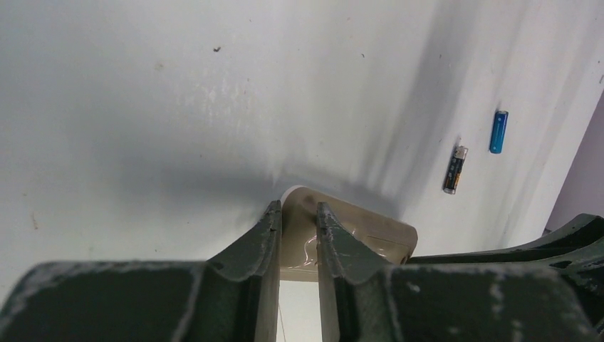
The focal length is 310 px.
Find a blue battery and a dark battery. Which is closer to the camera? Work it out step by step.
Blue battery: pixel (500, 122), depth ≈ 29.6 cm
Dark battery: pixel (454, 171), depth ≈ 26.5 cm
Compare the depths: 26.5 < 29.6
Closer to the camera: dark battery
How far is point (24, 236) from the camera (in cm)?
9.5
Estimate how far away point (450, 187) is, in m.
0.270
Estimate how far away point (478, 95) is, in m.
0.260
